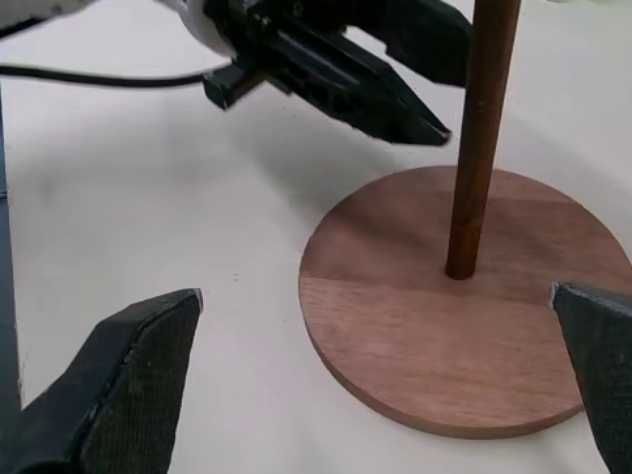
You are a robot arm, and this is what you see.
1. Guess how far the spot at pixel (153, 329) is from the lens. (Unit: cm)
About 7.7 cm.
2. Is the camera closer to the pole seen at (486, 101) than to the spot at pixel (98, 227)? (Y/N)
Y
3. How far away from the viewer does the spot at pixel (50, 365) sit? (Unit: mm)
The depth is 222 mm.
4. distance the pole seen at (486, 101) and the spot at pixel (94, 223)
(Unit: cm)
I'd say 21.7 cm.
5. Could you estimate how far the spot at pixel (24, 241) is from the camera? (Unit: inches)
About 11.1 in from the camera.
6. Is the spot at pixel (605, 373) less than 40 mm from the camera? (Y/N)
N
